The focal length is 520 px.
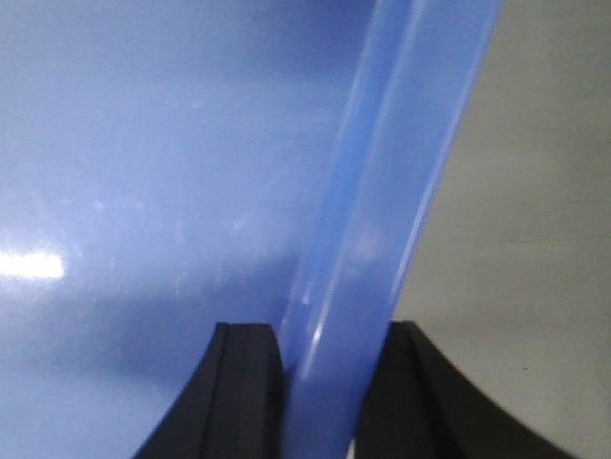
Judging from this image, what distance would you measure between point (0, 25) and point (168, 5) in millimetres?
44

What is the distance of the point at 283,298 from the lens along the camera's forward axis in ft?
0.46

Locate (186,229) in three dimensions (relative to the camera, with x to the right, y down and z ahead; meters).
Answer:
(-0.031, 0.000, 0.138)

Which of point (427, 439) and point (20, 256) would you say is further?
point (20, 256)

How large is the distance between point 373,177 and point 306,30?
0.06 meters

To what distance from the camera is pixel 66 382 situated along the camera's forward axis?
14.3 cm

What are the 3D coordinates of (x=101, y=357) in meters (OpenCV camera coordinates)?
(-0.055, 0.034, 0.142)

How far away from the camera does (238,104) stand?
136 millimetres

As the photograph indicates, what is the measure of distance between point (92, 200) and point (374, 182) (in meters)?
0.08

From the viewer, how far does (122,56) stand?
13.5cm

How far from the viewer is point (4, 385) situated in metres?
0.14

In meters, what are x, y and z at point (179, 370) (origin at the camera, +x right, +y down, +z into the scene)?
(-0.035, 0.039, 0.145)

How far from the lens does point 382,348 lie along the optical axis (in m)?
0.10

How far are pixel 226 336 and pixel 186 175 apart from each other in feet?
0.17

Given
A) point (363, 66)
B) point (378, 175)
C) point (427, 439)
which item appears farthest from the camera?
point (363, 66)

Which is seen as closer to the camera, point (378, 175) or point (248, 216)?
point (378, 175)

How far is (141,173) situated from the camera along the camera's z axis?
0.449 ft

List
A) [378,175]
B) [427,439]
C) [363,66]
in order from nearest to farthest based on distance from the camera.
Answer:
[427,439] → [378,175] → [363,66]

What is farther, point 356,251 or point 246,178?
point 246,178

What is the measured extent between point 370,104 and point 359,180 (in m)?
0.03

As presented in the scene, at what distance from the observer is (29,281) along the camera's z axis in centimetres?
13.9

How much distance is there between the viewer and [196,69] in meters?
0.14
